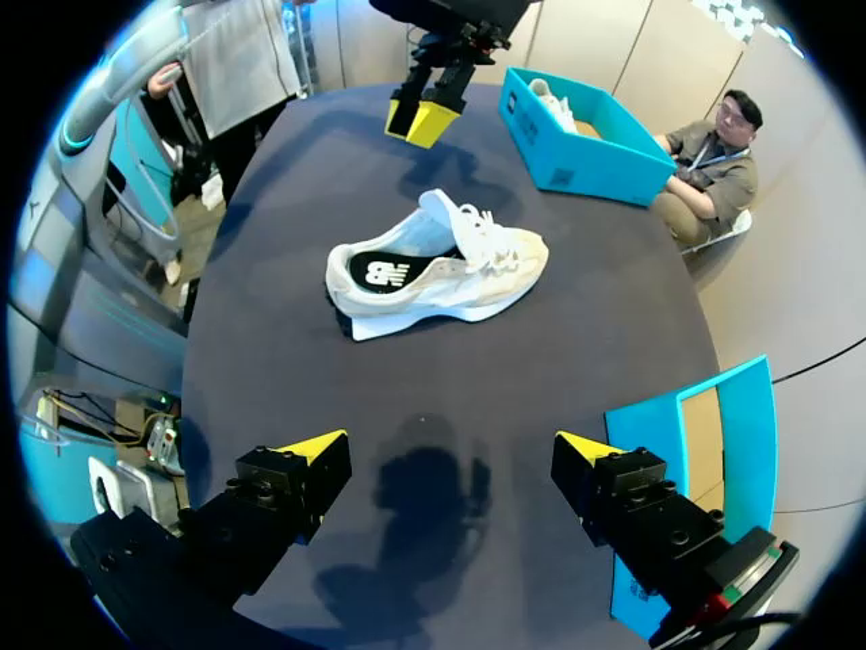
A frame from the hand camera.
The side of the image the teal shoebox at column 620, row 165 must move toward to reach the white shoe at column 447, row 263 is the left.
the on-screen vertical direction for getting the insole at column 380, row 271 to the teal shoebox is up
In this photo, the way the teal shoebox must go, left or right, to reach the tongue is left.
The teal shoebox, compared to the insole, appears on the right side in the image.
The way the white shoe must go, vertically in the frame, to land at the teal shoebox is up.
